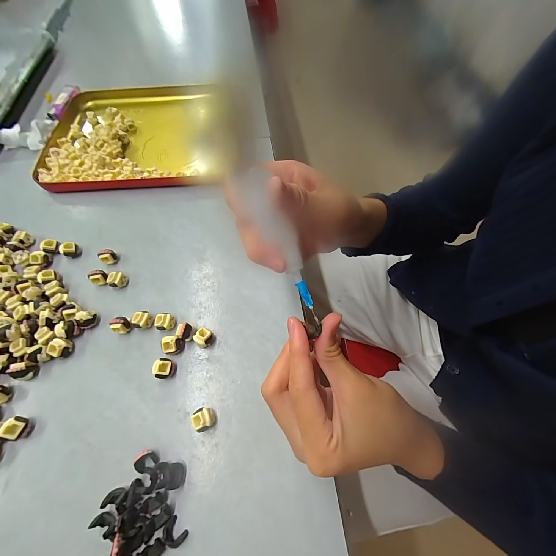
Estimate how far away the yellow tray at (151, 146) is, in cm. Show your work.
Endpoints: (33, 170), (223, 158)
Actual size ≈ 26.9 cm
Apparent size = √((223 − 33)² + (170 − 158)²) = 190 px
Focal length ≈ 260 px
Distance = focal length × actual size ÷ apparent size = 260 × 26.9 ÷ 190 = 36.8 cm
